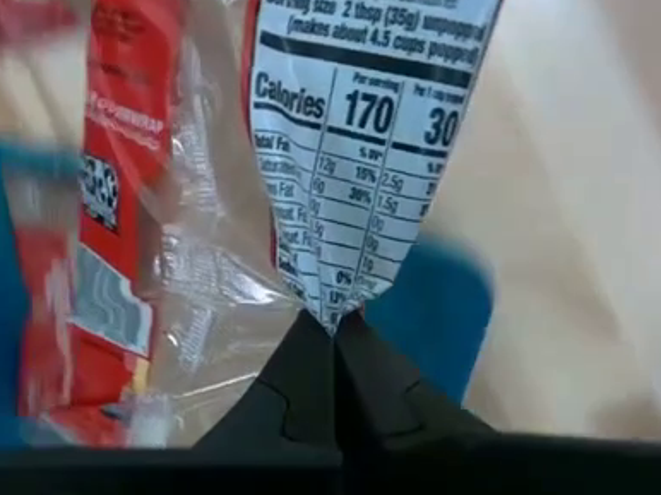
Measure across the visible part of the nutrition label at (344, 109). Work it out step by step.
Real span: about 3.5 cm
Edges: (251, 79), (451, 145)
Apparent span = sqrt((451 - 251)^2 + (145 - 79)^2) = 211 px
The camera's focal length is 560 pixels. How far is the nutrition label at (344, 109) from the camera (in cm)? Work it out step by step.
Depth = focal length * real span / apparent span = 560 * 3.5 / 211 = 9.3 cm
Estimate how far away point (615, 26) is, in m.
0.224
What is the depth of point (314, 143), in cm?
9.3
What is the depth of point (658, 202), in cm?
23.1
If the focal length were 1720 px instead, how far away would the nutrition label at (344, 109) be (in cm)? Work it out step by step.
Depth = focal length * real span / apparent span = 1720 * 3.5 / 211 = 28.5 cm
